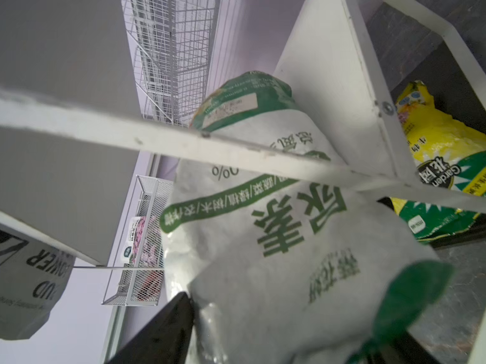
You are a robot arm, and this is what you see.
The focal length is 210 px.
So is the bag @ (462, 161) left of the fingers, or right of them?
right
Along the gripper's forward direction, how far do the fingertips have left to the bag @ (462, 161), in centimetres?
about 10.5 cm
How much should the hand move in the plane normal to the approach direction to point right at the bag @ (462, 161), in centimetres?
15.8 cm right, 2.5 cm up
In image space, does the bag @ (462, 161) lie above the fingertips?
yes
